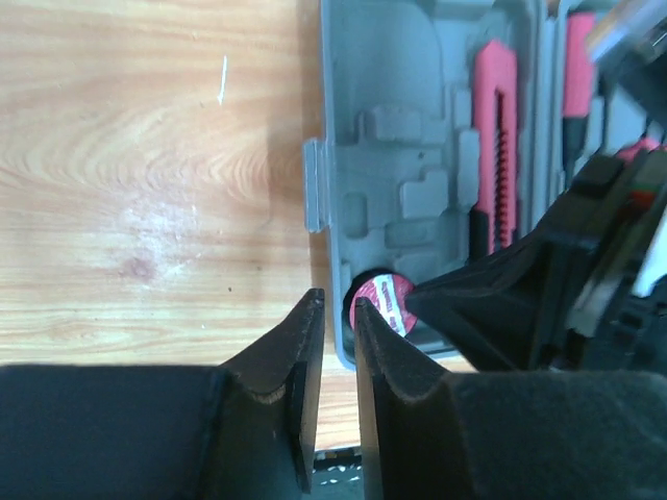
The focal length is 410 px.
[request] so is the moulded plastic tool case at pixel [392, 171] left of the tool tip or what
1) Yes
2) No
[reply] 2
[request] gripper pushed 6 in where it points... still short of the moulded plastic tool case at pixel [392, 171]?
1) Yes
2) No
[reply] 2
